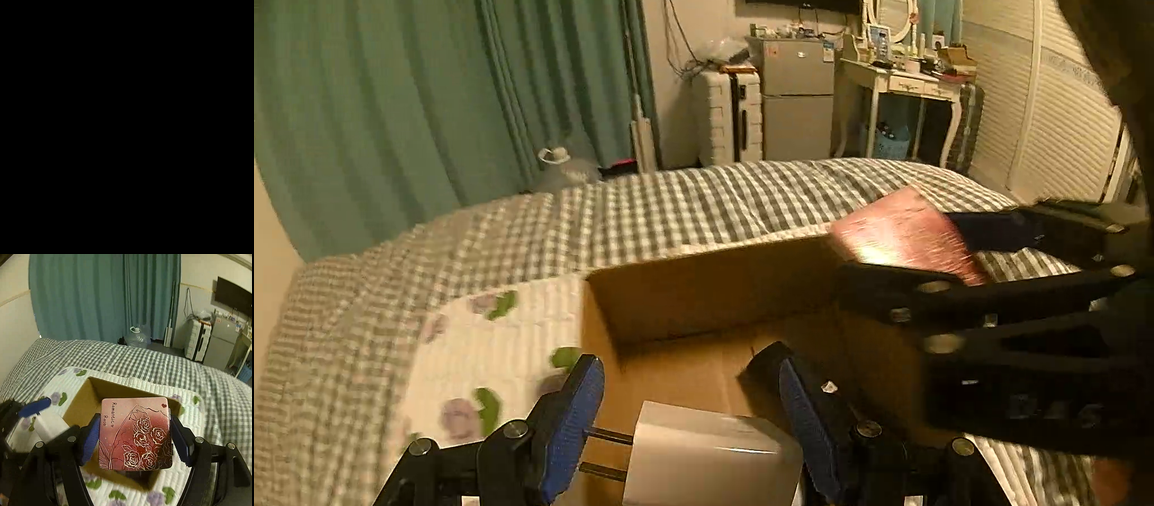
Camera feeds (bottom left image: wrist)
The grey-and-white checked sheet near (136, 358) vs the open brown cardboard box near (81, 401): is the first one farther from the camera? Return a boolean.
=> True
Quick one: depth of the surface at (77, 294)? Use inches.
=> 38.0 inches.
Could you tell me how far apart the grey-and-white checked sheet near (136, 358) and the open brown cardboard box near (81, 401) really are? Use inches.
=> 11.4 inches.
how far is the surface at (87, 336) from the surface at (77, 294) in real life
Use inches.
=> 21.5 inches.
What depth does the camera see the surface at (87, 336) at? Use inches.
=> 52.8 inches.
How far does the camera sit from the surface at (121, 328)? Use inches.
=> 80.2 inches.
